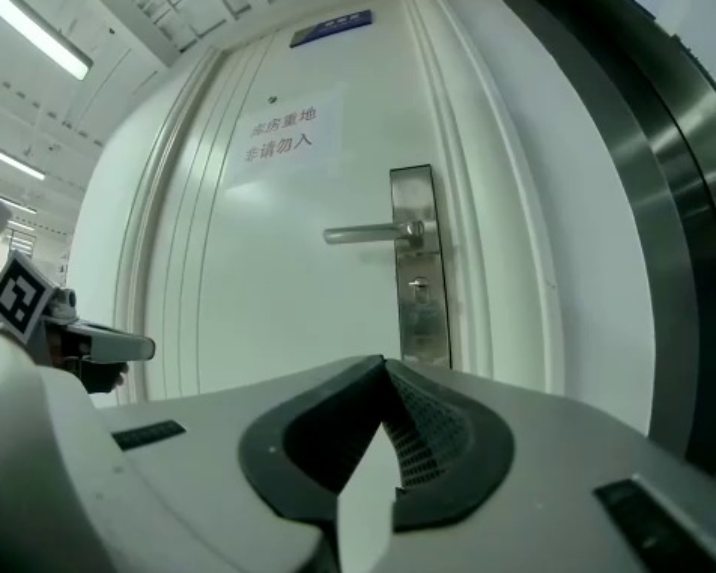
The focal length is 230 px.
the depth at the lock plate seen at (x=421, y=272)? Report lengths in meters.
approx. 0.324 meters

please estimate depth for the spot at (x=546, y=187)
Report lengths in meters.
approx. 0.246 meters

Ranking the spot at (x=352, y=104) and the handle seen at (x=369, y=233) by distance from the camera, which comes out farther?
the spot at (x=352, y=104)

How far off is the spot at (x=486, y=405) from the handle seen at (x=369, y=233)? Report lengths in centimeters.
approx. 25.2 centimeters

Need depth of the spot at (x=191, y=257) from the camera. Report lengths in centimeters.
approx. 49.2 centimeters

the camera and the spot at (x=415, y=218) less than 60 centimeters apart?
yes

